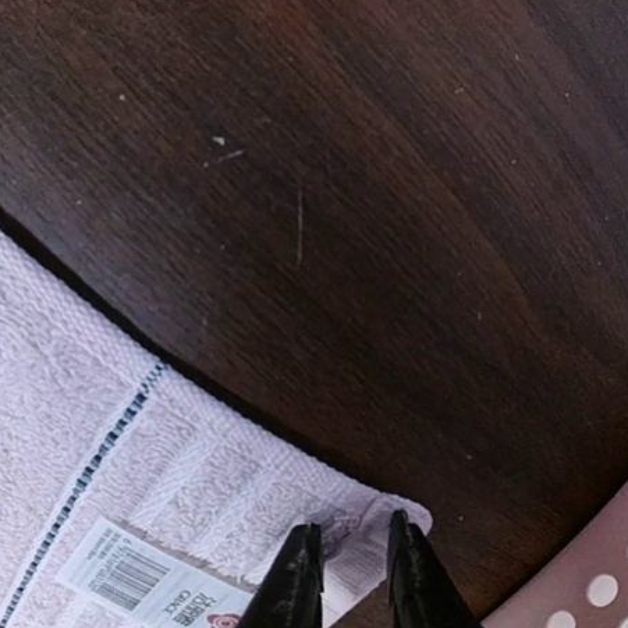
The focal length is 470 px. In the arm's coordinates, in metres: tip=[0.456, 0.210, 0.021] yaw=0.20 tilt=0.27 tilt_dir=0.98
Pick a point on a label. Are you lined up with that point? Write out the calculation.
Label: at (124, 574)
Going straight down, the gripper lands at: (352, 530)
Offset right in the image: about -0.055 m
Offset up in the image: about -0.009 m
Image right, in the arm's axes = (cos(yaw), sin(yaw)) = (cos(0.20), sin(0.20)) = (0.980, 0.199)
Image up, in the arm's axes = (-sin(yaw), cos(yaw)) = (-0.199, 0.980)
Move = offset right * image right + offset up * image up = -0.055 * (0.980, 0.199) + (-0.009) * (-0.199, 0.980) = (-0.052, -0.020) m
Target = tip + move = (0.456, 0.210) + (-0.052, -0.020) = (0.404, 0.190) m
Distance to move = sqrt((-0.052)^2 + (-0.020)^2) = 0.056 m
Lined up (within 0.02 m)? 0.056 >= 0.02, so no
